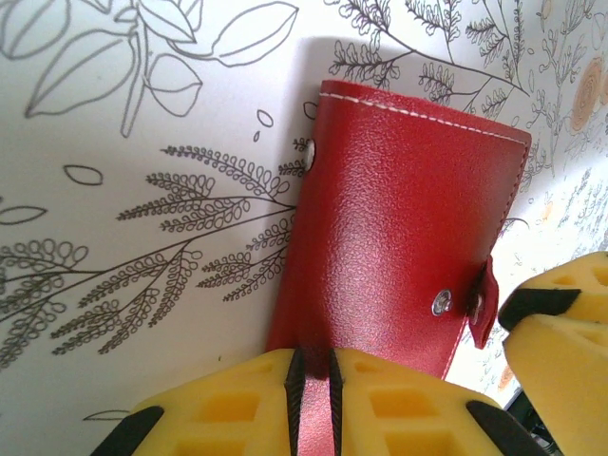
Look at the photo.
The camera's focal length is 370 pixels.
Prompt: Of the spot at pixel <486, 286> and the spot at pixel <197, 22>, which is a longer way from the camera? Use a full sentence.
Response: Comparing the spot at pixel <197, 22> and the spot at pixel <486, 286>, the more distant object is the spot at pixel <486, 286>.

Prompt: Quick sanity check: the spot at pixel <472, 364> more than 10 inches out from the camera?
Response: No

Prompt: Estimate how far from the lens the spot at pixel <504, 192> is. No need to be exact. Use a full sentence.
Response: The spot at pixel <504, 192> appears at a camera distance of 4 inches.

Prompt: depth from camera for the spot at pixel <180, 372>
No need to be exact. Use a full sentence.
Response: In camera coordinates, the spot at pixel <180, 372> has a depth of 3 inches.

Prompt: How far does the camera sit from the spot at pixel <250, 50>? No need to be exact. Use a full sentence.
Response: The photo places the spot at pixel <250, 50> at a depth of 3 inches.

